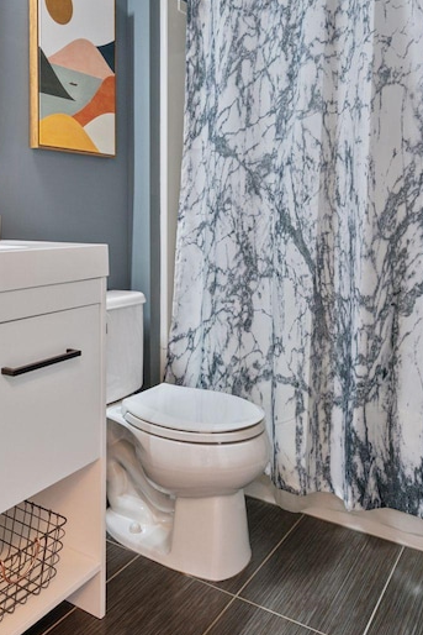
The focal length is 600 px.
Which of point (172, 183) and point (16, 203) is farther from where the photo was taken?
point (172, 183)

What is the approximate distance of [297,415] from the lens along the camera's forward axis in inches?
83.5

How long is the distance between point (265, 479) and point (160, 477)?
0.65m

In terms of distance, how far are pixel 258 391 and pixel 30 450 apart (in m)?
1.10

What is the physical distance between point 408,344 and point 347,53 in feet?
3.14

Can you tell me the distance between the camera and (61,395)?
138cm

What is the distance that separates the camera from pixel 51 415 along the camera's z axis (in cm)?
136

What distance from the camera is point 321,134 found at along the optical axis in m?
1.97

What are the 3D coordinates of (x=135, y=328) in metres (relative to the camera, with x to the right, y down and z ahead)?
(-0.27, 0.03, 2.07)

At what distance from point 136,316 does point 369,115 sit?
1006mm

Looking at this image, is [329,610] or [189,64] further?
[189,64]

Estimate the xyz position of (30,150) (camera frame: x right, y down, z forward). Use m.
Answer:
(-0.59, -0.54, 1.83)

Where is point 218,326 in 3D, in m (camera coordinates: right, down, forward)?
(0.02, 0.02, 2.26)

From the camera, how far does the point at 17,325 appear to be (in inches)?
48.7

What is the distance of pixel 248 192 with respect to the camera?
2.19m

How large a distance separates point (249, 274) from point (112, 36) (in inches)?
40.5

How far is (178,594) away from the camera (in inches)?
69.2

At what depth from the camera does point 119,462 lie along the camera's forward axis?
6.93 ft

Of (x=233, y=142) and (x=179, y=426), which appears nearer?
(x=179, y=426)

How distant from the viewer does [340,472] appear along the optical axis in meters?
2.07

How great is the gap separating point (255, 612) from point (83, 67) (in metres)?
1.72
